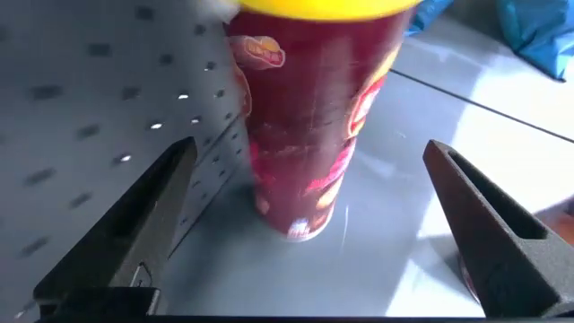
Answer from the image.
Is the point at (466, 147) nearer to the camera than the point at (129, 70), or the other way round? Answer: The point at (129, 70) is nearer.
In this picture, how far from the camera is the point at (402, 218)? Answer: Maybe 24.6 cm.
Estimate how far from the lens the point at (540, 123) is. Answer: Looks like 29.5 cm.
